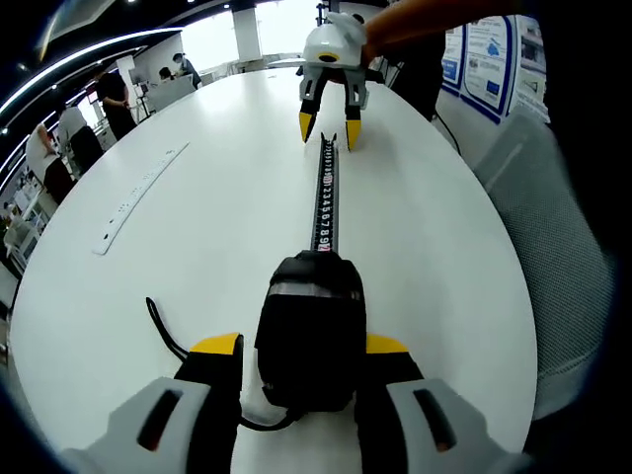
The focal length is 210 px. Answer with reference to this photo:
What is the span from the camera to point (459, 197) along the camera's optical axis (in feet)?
0.765

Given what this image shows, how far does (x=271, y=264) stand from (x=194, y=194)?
0.523ft

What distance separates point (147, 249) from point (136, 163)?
1.085 feet

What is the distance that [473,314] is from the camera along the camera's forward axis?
13.7 cm

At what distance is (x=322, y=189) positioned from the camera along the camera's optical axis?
0.742 feet

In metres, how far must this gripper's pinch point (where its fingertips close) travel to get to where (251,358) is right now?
0.054

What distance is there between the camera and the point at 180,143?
366mm

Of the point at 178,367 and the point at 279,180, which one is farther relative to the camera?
the point at 279,180

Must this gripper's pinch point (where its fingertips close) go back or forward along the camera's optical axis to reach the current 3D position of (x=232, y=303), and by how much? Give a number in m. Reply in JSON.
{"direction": "forward", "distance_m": 0.041}

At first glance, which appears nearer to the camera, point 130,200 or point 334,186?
point 334,186

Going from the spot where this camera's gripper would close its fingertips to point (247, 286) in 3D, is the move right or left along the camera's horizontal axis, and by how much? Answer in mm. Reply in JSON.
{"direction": "left", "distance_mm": 53}

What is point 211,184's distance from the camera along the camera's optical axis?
0.255 meters

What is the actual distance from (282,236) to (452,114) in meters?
2.574

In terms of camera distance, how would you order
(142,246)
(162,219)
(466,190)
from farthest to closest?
(466,190) → (162,219) → (142,246)

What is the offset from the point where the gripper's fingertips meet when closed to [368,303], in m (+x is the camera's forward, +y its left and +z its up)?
(0.039, -0.045, 0.008)

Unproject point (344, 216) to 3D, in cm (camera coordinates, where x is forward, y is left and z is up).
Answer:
(21.1, -3.8, 2.4)

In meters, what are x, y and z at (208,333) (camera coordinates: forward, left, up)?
(0.140, 0.077, -0.074)

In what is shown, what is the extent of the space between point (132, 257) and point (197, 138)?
30.7cm

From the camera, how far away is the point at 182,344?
13.2 centimetres

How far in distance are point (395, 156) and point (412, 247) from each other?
0.178 m

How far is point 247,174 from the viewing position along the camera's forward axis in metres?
0.263

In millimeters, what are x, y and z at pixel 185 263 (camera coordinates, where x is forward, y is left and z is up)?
(180, 120, -23)

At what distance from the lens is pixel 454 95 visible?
4.787ft

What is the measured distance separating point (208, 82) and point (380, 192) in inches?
237.49

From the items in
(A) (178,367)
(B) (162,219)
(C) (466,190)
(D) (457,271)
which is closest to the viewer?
(A) (178,367)

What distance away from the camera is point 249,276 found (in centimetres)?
17.2

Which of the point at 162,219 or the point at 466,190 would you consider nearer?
the point at 162,219
